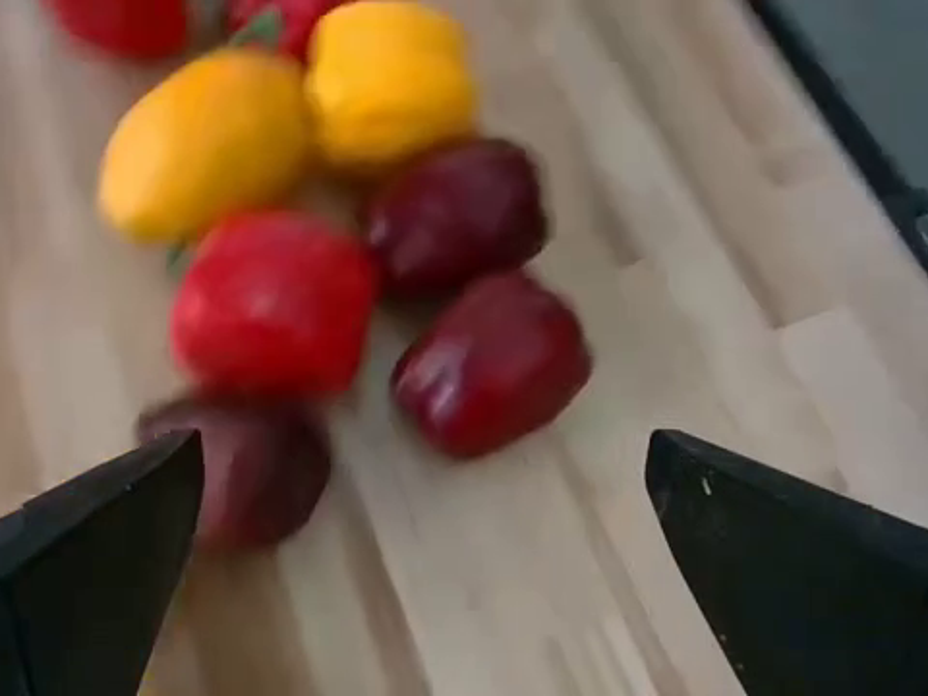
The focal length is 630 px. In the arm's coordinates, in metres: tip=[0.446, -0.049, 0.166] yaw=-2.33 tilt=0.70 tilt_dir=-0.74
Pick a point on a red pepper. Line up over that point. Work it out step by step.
Red pepper: pixel (271, 298)
Where the gripper would land: (406, 533)
Error right in the image ≈ -0.050 m
Error up in the image ≈ 0.078 m
Image right, in the arm's axes = (cos(yaw), sin(yaw)) = (cos(-2.33), sin(-2.33)) = (-0.688, -0.725)
Image up, in the arm's axes = (-sin(yaw), cos(yaw)) = (0.725, -0.688)
Move = error right · image right + error up · image up = -0.050 · (-0.688, -0.725) + 0.078 · (0.725, -0.688) = (0.091, -0.017) m
New position = tip + move = (0.446, -0.049) + (0.091, -0.017) = (0.537, -0.066) m
Length of the move = √(0.091² + (-0.017)²) = 0.093 m
Lined up already (within 0.02 m)? 0.093 ≥ 0.02, so no
